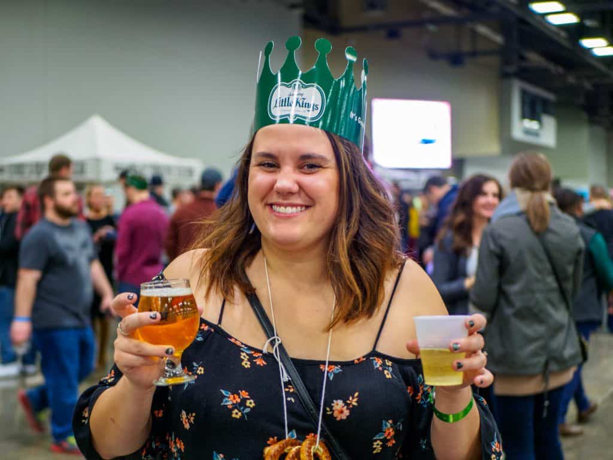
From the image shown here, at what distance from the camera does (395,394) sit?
1.67m

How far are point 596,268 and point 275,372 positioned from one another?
367cm

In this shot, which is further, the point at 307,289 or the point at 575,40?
the point at 575,40

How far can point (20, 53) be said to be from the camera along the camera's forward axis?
9.22 meters

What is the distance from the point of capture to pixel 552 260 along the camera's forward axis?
3.43 meters

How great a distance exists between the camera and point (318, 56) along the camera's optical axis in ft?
5.98

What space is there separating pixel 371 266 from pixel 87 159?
264 inches

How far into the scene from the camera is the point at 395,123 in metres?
5.45

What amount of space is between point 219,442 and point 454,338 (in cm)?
59

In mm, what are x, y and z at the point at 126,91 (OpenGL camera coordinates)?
(-2654, 2045, -10391)

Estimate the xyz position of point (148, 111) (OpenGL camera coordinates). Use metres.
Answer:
(-2.41, 1.81, -10.70)

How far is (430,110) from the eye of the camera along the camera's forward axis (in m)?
5.67

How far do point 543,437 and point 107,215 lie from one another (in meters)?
5.06

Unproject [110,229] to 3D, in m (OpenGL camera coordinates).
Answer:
(-1.95, 0.00, -7.01)

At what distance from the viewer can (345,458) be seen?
162 cm

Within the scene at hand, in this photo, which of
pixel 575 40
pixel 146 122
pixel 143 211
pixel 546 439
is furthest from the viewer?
pixel 575 40

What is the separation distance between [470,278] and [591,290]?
172 cm

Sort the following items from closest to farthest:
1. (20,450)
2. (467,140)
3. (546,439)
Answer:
(546,439)
(20,450)
(467,140)

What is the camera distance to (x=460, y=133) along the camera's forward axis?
18328 millimetres

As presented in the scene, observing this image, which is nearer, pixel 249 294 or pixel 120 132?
pixel 249 294

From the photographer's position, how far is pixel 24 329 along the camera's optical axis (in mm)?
4367

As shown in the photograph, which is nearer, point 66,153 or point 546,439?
point 546,439

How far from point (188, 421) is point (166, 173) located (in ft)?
23.9
